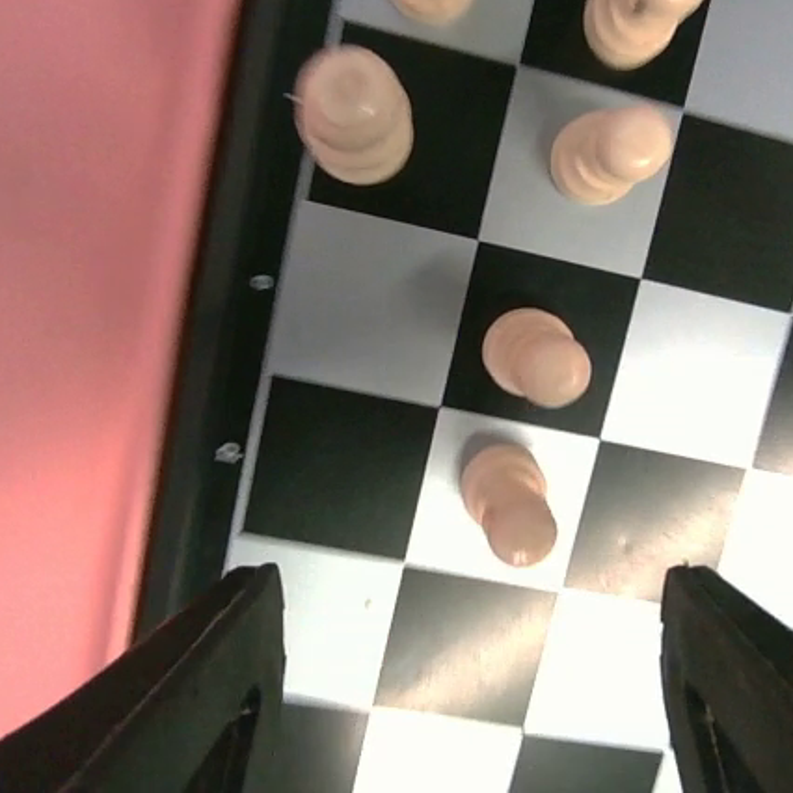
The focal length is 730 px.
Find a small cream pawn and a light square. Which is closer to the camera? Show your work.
Small cream pawn: pixel (611, 149), depth ≈ 10.7 cm
Light square: pixel (697, 369), depth ≈ 14.0 cm
Comparison: 10.7 < 14.0
Closer to the camera: small cream pawn
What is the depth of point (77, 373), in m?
0.141
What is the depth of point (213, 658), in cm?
7.1
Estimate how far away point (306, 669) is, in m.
0.141
